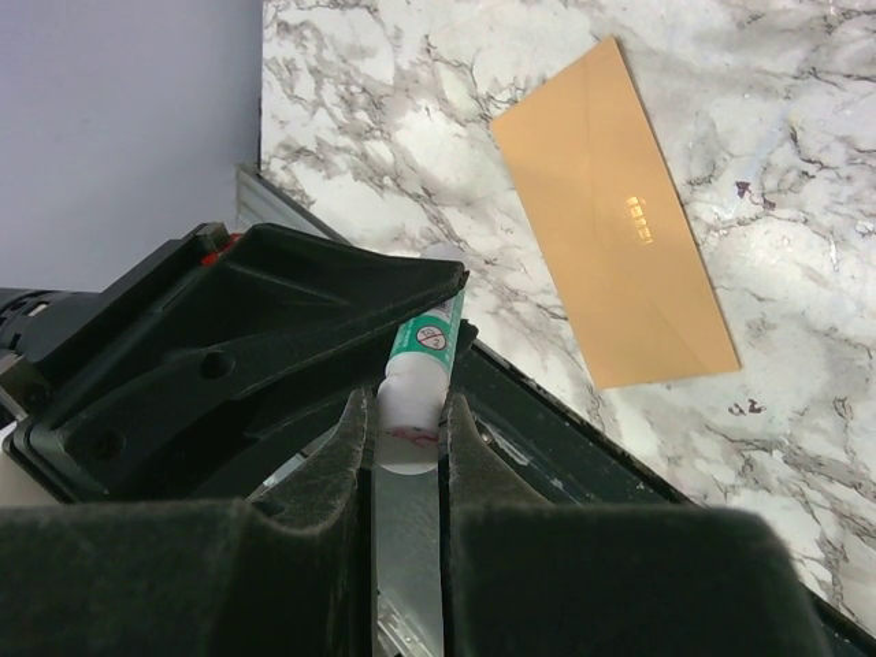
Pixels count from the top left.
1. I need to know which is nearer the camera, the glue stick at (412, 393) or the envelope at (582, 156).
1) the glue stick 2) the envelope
1
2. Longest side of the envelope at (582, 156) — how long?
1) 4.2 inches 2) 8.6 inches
2
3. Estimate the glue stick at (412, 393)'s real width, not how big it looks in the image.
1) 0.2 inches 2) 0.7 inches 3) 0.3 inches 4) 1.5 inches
2
